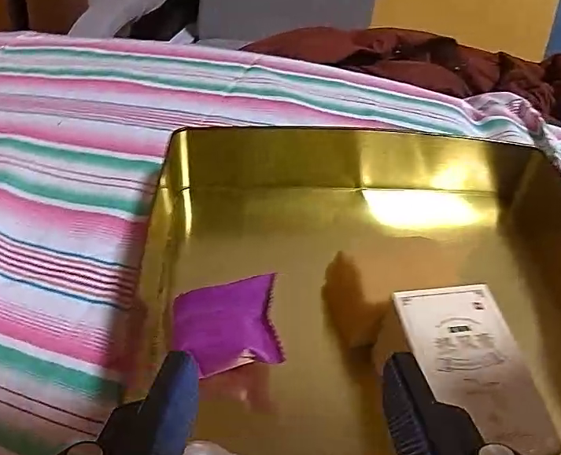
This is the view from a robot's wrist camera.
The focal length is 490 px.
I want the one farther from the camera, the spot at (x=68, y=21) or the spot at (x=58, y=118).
The spot at (x=68, y=21).
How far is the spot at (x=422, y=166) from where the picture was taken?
~0.343 m.
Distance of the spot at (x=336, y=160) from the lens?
~0.336 m.
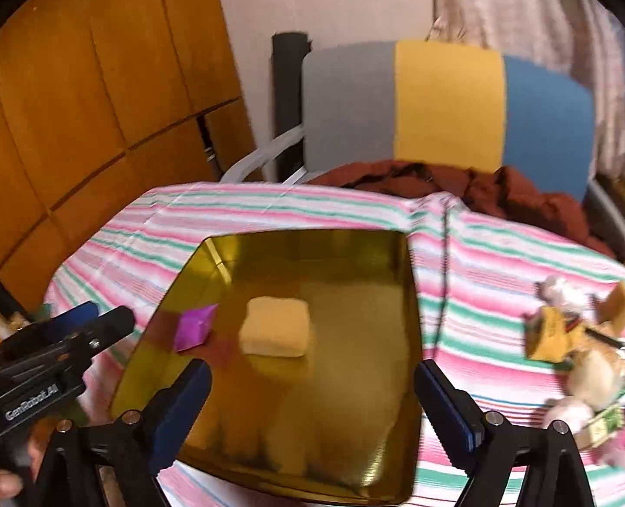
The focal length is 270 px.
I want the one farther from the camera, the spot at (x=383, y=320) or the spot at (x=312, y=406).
The spot at (x=383, y=320).
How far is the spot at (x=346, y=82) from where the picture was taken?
~0.835 m.
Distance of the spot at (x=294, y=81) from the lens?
~0.977 m.
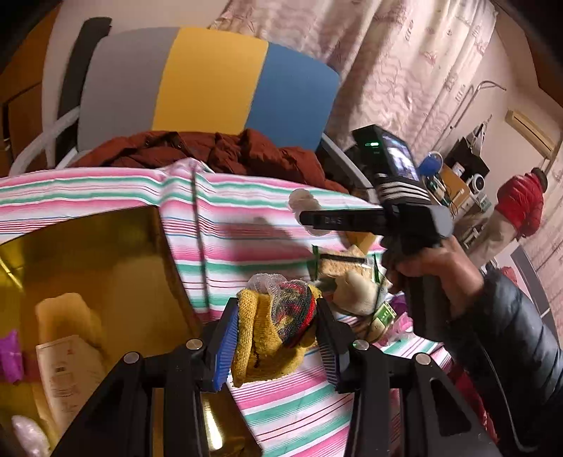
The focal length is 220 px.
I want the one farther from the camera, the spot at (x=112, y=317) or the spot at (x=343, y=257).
The spot at (x=343, y=257).
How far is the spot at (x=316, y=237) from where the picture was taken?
~0.383 m.
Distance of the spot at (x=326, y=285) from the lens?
~0.318 m.
